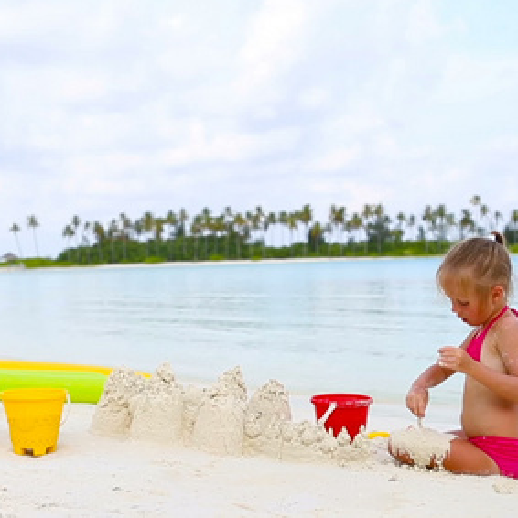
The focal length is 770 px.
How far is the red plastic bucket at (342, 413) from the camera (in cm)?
435.5
